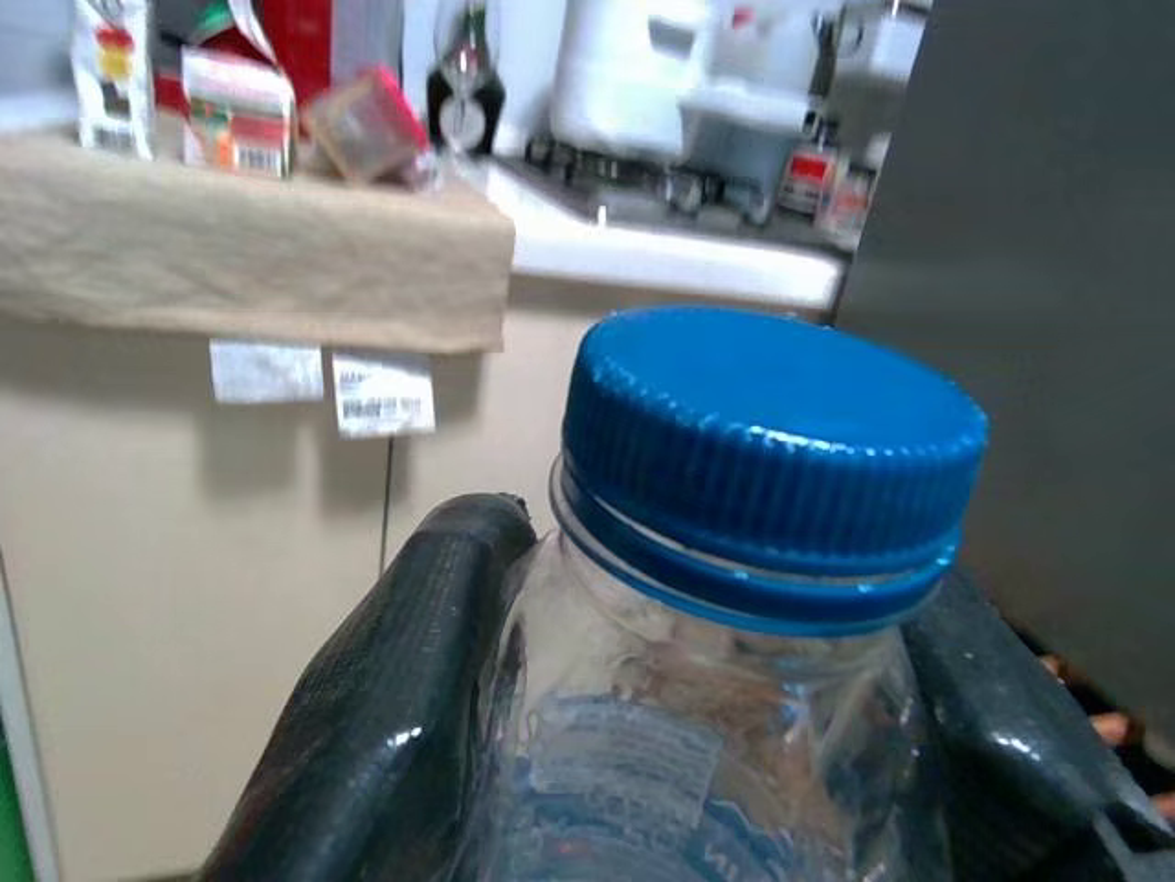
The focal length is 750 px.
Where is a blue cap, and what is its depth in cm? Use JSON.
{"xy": [711, 408], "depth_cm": 5.6}
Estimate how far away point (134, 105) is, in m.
0.481
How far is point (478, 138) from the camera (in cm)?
92.0
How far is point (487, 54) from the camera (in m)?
0.877
